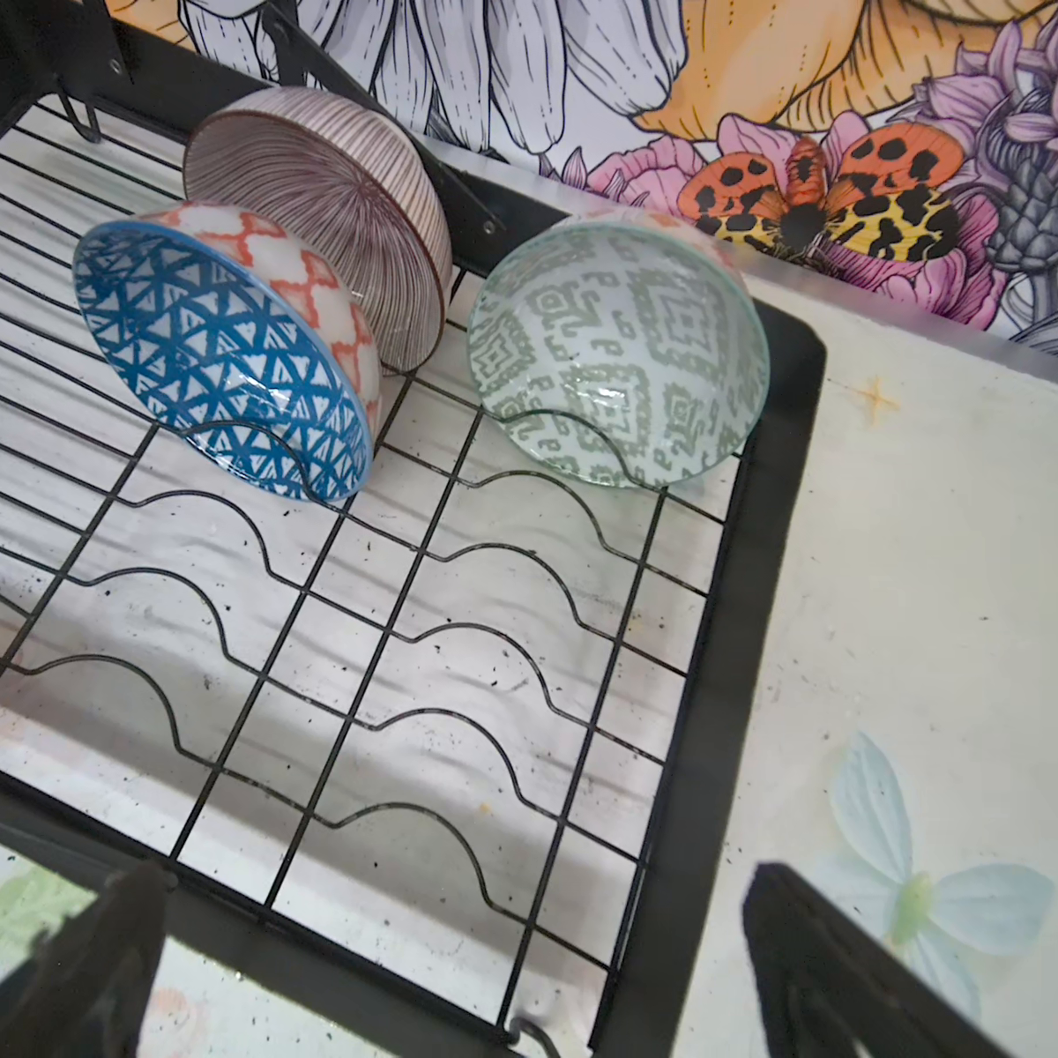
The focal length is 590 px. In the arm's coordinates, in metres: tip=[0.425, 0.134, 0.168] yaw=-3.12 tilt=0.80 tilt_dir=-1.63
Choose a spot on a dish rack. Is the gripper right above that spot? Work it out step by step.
Dish rack: pixel (400, 707)
Where the gripper would land: (421, 825)
Offset right in the picture ≈ -0.009 m
Offset up in the picture ≈ 0.043 m
Picture right, in the arm's axes = (cos(yaw), sin(yaw)) = (cos(-3.12), sin(-3.12)) = (-1.000, -0.022)
Picture up, in the arm's axes = (-sin(yaw), cos(yaw)) = (0.022, -1.000)
Move = offset right * picture right + offset up * picture up = -0.009 * (-1.000, -0.022) + 0.043 * (0.022, -1.000) = (0.010, -0.043) m
Target = tip + move = (0.425, 0.134) + (0.010, -0.043) = (0.435, 0.091) m
Length of the move = sqrt(0.010^2 + (-0.043)^2) = 0.044 m
Lined up (within 0.02 m)? 0.044 >= 0.02, so no
